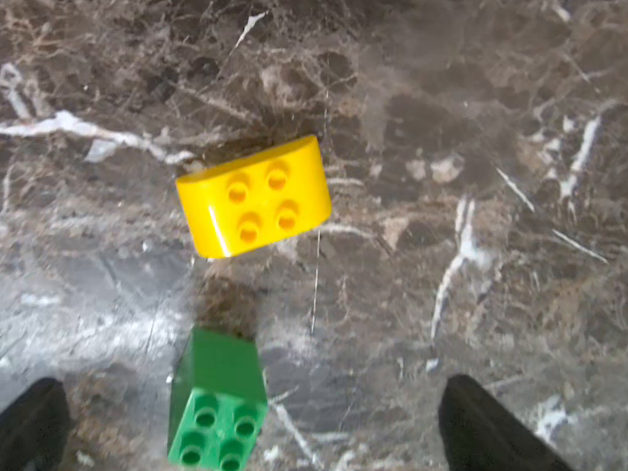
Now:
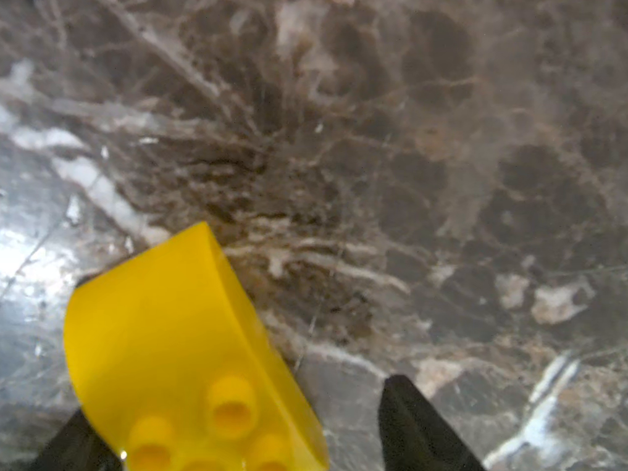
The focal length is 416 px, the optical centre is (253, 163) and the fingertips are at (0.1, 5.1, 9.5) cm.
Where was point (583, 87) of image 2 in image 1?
[409, 60]
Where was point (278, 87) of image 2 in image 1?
[269, 105]
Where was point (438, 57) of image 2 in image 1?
[335, 70]
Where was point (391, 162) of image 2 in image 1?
[330, 122]
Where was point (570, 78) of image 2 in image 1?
[401, 59]
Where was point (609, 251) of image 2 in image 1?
[462, 134]
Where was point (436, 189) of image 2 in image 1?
[357, 129]
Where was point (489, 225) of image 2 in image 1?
[391, 138]
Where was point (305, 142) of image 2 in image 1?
[288, 125]
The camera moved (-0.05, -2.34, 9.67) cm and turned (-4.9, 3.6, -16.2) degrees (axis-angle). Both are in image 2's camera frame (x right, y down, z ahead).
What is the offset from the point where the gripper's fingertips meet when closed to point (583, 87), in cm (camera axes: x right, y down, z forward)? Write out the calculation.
Same point in image 1: (409, 60)
Lens distortion: small
Without the rotation = (409, 60) rotated by (4.9, -3.6, 16.2) degrees = (410, 69)
Parallax in x = 410 - 583 = -173 px
Pixels from centre = 410 - 253 = 157 px
Depth = (focal length × move right - pixels from centre × move ahead) / parallax = (416 × (-0.05) - 157 × 9.67) / (-173) = (-20.8 - 1518.19) / (-173) = -1538.99 / (-173) = 8.9 cm
Right of the camera = (x - centre x) × depth / focal length = (583 - 253) × 8.9 / 416 = 7.1 cm
Down from the camera = (y - centre y) × depth / focal length = (87 - 163) × 8.9 / 416 = -1.6 cm
From the fingertips = (right, down, depth) - fingertips = (7.1, -1.6, 8.9) - (0.1, 5.1, 9.5) = (7.0, -6.7, -0.6) cm
Would closing now pinch that exact spot? no
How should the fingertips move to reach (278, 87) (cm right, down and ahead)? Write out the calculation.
Same point in image 1: (269, 105)
Lens distortion: small, but non-square pixels can throw off triangulation
Depth ≈ 7.9 cm
Right of the camera = (x - centre x) × depth / focal length = (278 - 253) × 7.9 / 416 = 0.5 cm
Down from the camera = (y - centre y) × depth / focal length = (87 - 163) × 7.9 / 416 = -1.4 cm
From the fingertips = (right, down, depth) - fingertips = (0.5, -1.4, 7.9) - (0.1, 5.1, 9.5) = (0.4, -6.5, -1.6) cm
Would closing now pinch that exact spot? no
